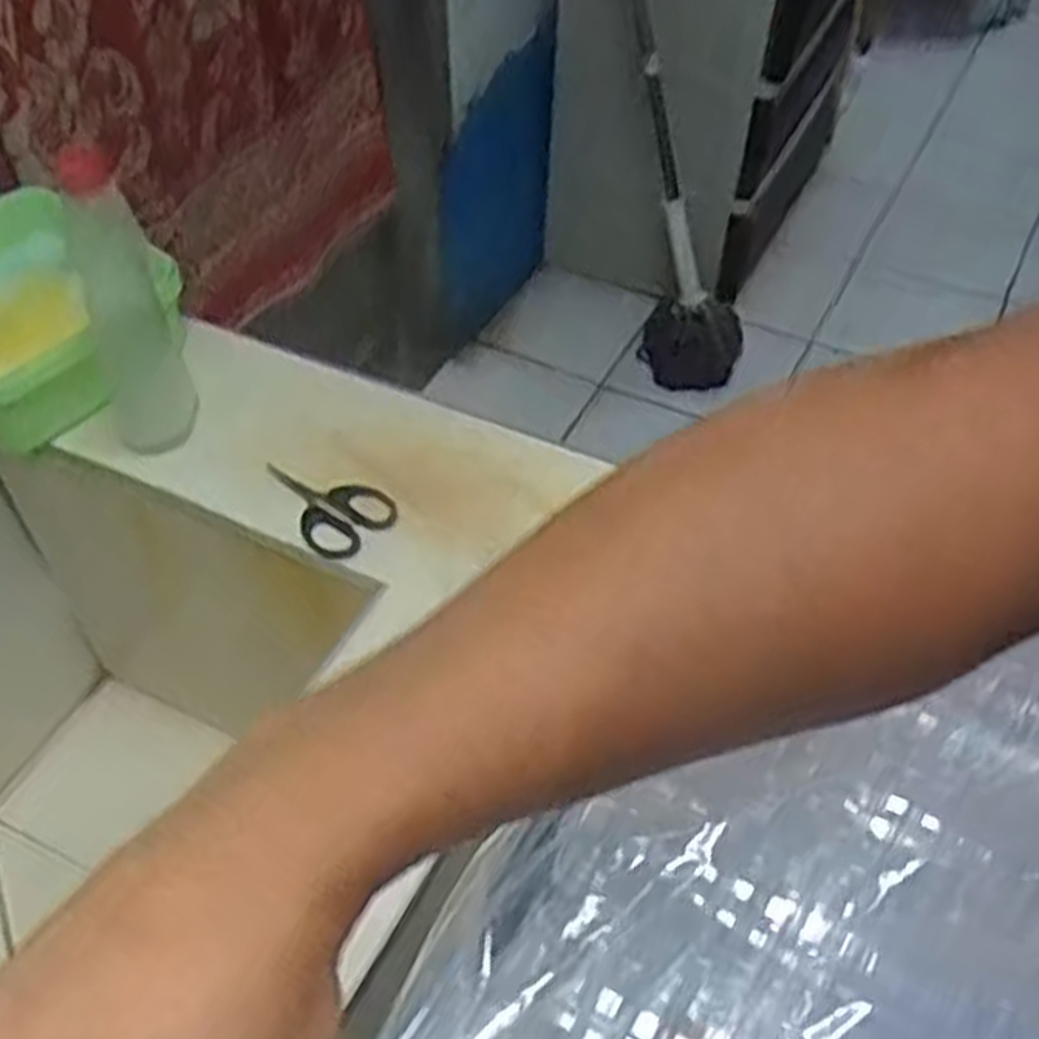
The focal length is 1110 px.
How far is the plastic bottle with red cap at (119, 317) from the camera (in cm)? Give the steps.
Edges: (88, 143), (167, 451)
Real span ≈ 21.5 cm
Span in pixels = sqrt((167 - 88)^2 + (451 - 143)^2) = 318 px
Depth = focal length * real span / span in pixels = 1110 * 21.5 / 318 = 75.0 cm
